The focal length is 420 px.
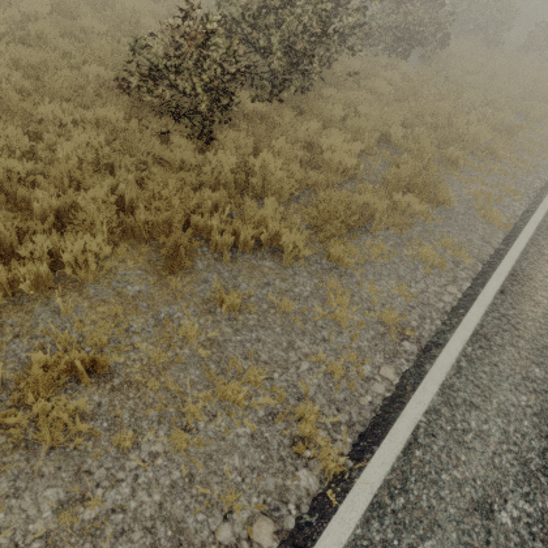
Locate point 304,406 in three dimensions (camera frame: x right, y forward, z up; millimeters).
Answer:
(270, 4114, -1270)

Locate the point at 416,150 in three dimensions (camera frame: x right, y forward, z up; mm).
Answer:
(3133, 9671, 2783)

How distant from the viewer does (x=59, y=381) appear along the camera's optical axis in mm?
3393

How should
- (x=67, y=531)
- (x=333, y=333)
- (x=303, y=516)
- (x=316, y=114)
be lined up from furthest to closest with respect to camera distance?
1. (x=316, y=114)
2. (x=333, y=333)
3. (x=303, y=516)
4. (x=67, y=531)

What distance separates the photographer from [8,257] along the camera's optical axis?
4.56 meters

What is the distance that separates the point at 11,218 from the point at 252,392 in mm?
3527

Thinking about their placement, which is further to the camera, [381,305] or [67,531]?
[381,305]

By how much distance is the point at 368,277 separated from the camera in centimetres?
626

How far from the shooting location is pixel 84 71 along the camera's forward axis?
24.6 feet

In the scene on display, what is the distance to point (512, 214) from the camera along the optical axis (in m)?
9.48

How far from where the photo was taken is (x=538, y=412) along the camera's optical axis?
507cm

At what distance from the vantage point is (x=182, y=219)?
18.1 ft

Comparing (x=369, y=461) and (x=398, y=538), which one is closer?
(x=398, y=538)

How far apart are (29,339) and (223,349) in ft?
6.30

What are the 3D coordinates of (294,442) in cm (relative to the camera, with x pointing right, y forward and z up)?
(16, 399, -158)

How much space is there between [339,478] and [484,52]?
28179mm

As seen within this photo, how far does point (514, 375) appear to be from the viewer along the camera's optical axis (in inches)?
214

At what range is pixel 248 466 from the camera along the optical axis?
368cm

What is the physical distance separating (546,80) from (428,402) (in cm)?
2386

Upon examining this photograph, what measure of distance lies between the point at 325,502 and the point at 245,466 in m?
0.72

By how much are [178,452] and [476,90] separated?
1873cm

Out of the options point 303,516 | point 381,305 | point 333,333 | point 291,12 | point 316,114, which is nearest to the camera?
point 303,516
